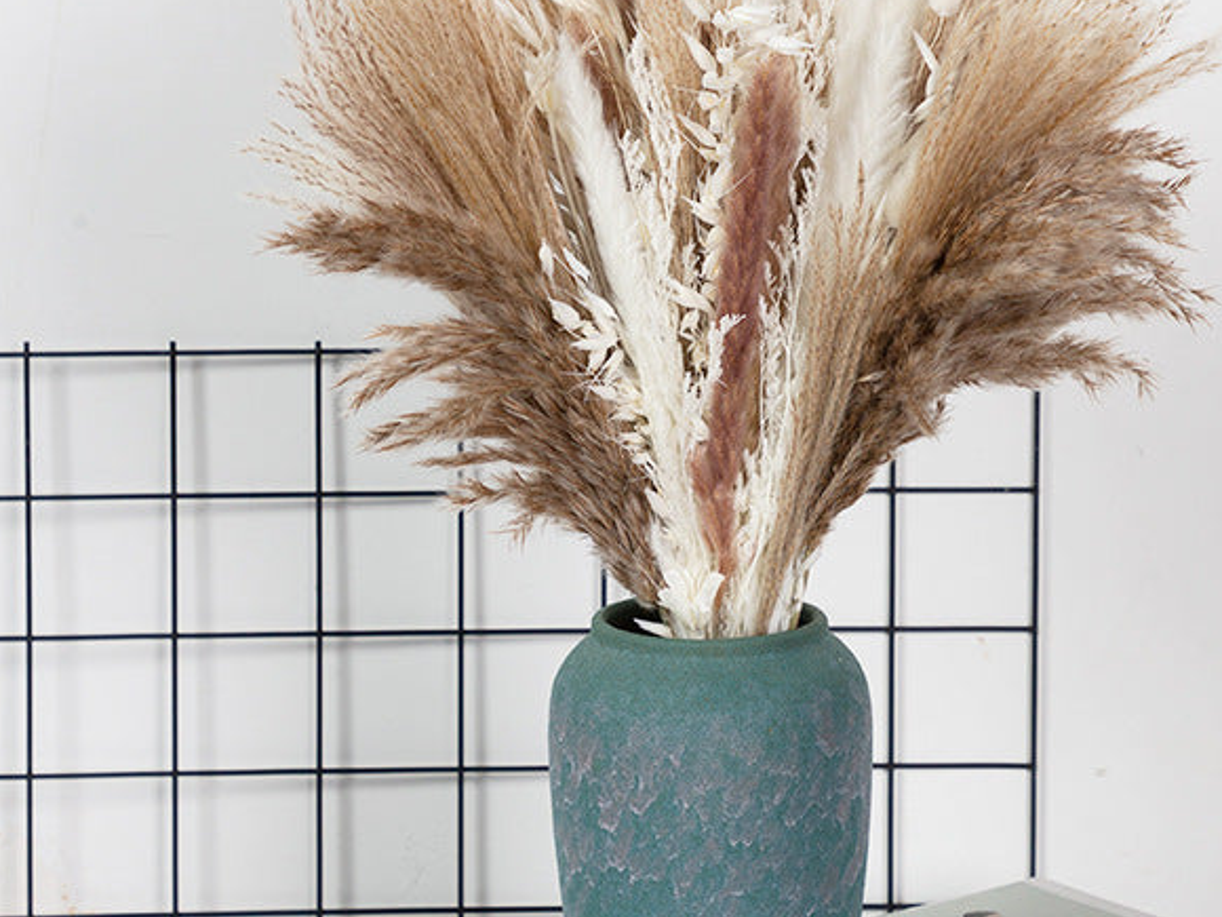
Input: Range to the teal ceramic vase seen at (711, 894)?
a) 139 cm b) 71 cm c) 36 cm d) 18 cm
Output: a) 139 cm
Input: Let me know how far beyond the dried flower bouquet seen at (734, 171) pixel (414, 646) sits along the viewing direction.
a) 46 cm b) 12 cm c) 19 cm d) 29 cm
Output: a) 46 cm
Input: what depth is pixel (645, 736) at
a) 215 cm b) 139 cm
Output: b) 139 cm
Input: Report the depth value at pixel (228, 287).
a) 87 cm b) 179 cm
Output: b) 179 cm
Input: Give me the depth of pixel (241, 511).
a) 302 cm b) 181 cm c) 502 cm
Output: b) 181 cm
Input: So how far is the dried flower bouquet seen at (734, 171) from the teal ceramic vase seen at (711, 894)?
a) 30 cm b) 60 cm
Output: a) 30 cm
